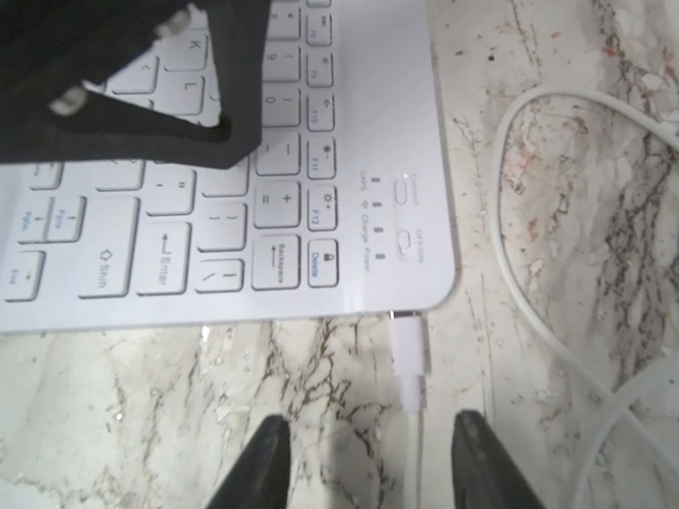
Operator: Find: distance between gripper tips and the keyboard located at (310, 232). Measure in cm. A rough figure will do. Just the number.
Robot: 6
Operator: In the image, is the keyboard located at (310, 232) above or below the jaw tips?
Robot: above
